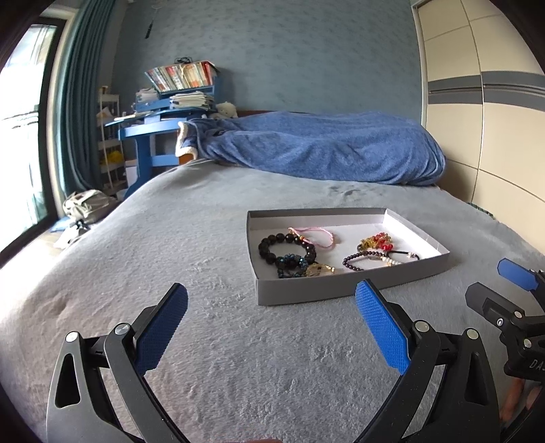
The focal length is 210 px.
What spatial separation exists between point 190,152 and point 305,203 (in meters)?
0.658

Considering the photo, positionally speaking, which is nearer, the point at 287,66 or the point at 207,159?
the point at 207,159

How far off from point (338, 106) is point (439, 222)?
145.0cm

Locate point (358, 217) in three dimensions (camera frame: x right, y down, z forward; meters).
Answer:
(0.170, -0.015, 0.392)

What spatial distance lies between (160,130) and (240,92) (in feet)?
2.383

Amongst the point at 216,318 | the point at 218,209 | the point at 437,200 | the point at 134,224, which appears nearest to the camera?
the point at 216,318

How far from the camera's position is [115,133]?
147.1cm

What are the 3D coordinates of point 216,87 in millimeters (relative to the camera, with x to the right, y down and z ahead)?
(-447, -1089, 1357)

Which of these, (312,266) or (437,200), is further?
(437,200)

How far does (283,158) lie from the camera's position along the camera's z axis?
3.011ft

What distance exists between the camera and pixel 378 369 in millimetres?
129

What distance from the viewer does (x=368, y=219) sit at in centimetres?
39.7

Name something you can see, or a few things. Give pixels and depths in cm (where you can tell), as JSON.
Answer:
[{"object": "black cord bracelet", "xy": [408, 254]}, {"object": "shallow grey box", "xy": [340, 289], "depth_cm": 20.8}, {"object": "pink cord bracelet", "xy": [313, 235]}, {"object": "dark purple bead bracelet", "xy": [357, 260]}, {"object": "grey bedspread", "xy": [170, 238], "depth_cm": 31.9}, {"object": "rumpled blue blanket", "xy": [323, 149], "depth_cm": 89.5}]

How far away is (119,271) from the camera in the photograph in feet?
0.738

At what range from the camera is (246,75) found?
4.607 feet

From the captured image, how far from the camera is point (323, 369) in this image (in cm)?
13.8

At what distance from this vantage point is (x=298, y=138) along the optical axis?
0.934 metres

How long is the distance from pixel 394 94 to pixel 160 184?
199.0cm
